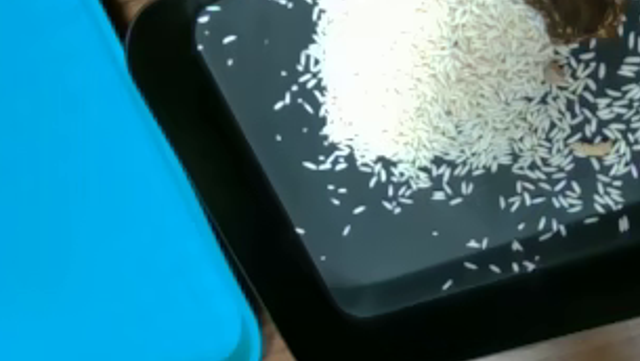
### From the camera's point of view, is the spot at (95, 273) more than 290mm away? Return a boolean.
True

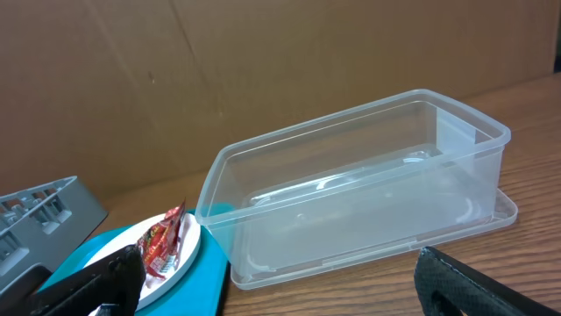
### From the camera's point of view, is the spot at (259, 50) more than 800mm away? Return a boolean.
False

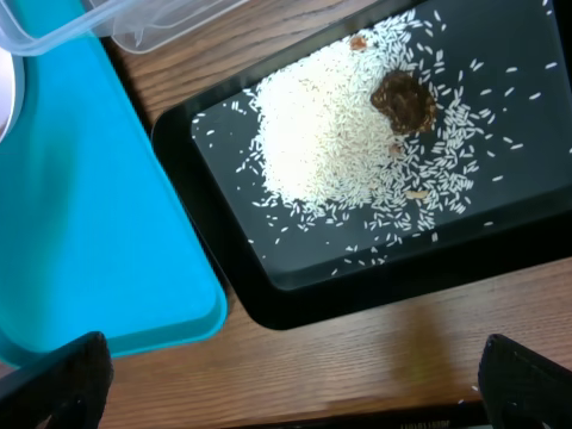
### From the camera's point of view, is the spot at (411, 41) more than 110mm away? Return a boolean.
True

